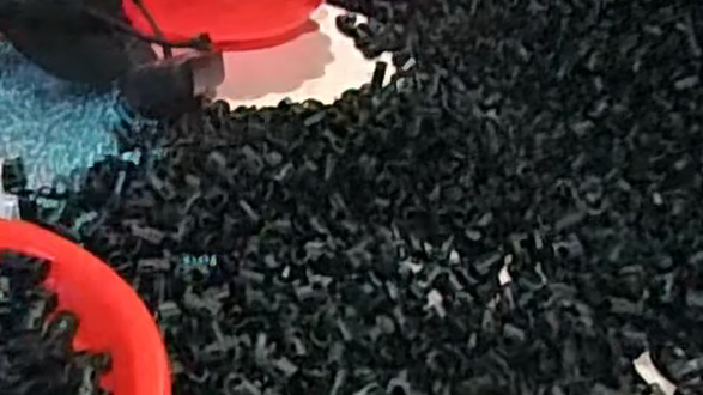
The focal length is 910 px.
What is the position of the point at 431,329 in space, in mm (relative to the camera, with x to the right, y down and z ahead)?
(42, 69, 493)

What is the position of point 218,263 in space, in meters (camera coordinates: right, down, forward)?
(-0.071, 0.035, 0.485)

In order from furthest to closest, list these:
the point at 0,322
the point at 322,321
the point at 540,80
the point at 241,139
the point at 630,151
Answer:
the point at 540,80
the point at 630,151
the point at 241,139
the point at 322,321
the point at 0,322

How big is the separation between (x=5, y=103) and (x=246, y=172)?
198 mm

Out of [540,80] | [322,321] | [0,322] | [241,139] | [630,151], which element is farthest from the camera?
[540,80]

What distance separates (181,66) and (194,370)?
0.762 ft

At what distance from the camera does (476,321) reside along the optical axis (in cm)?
50.5

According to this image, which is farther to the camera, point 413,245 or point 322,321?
point 413,245

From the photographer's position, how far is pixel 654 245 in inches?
22.78

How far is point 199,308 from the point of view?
1.485ft

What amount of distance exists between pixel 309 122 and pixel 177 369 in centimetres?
20.7

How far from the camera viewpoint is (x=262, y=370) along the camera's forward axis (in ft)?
1.451

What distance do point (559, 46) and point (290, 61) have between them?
22.4 centimetres

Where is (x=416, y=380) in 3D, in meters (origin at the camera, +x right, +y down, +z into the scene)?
(0.030, 0.087, 0.446)

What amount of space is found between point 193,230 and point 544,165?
25.8 cm

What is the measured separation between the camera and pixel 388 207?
0.573 metres

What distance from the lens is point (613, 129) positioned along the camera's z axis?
702 mm

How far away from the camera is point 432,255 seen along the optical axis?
55.7cm

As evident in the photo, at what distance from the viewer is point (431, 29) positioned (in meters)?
0.817

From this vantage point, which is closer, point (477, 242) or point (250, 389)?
point (250, 389)

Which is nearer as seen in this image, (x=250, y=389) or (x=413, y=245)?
(x=250, y=389)

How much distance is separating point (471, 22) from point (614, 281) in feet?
1.085

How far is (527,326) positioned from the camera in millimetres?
506
